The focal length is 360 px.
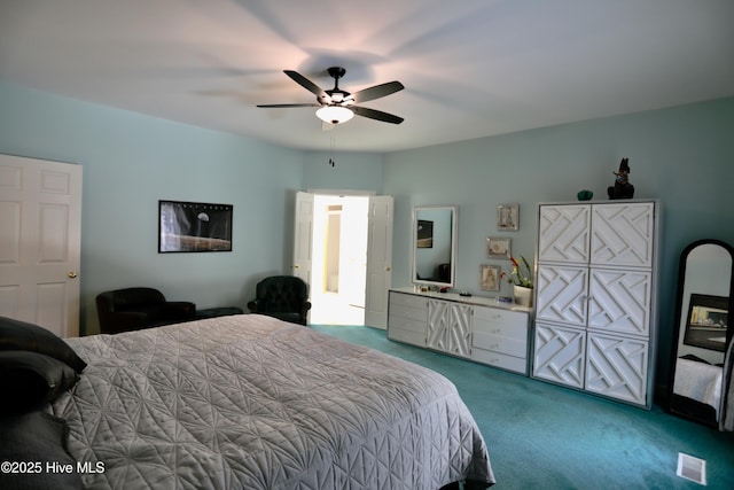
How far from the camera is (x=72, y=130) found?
3.71 meters

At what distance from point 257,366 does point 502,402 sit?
2.37 metres

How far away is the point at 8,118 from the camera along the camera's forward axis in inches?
132

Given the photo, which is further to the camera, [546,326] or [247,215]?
[247,215]

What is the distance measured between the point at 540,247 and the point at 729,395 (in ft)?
5.91

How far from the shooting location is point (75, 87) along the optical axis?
3.38 metres

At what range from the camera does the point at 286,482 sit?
3.92 feet

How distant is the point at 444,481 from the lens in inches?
69.7

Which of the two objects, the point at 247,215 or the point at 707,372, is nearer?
the point at 707,372

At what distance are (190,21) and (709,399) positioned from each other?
4.76 meters

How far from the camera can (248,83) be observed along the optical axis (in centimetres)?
316

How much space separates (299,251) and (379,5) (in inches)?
154

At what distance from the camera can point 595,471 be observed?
7.64ft

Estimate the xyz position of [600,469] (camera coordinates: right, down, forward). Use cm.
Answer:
(150, 144, 234)

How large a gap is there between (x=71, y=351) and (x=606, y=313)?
405 centimetres

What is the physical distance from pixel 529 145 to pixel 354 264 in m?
4.39

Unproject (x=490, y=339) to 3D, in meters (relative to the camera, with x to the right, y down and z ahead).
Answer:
(1.40, 1.07, 4.13)

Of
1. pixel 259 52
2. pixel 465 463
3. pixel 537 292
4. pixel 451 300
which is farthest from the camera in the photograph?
pixel 451 300

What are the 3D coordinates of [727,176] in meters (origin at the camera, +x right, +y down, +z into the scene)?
(3.20, -0.61, 3.23)

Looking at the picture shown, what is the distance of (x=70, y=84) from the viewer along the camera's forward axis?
3.31m

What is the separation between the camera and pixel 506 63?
2680mm

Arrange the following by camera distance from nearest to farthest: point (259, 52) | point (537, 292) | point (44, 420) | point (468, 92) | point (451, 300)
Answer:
1. point (44, 420)
2. point (259, 52)
3. point (468, 92)
4. point (537, 292)
5. point (451, 300)

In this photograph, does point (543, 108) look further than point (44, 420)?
Yes
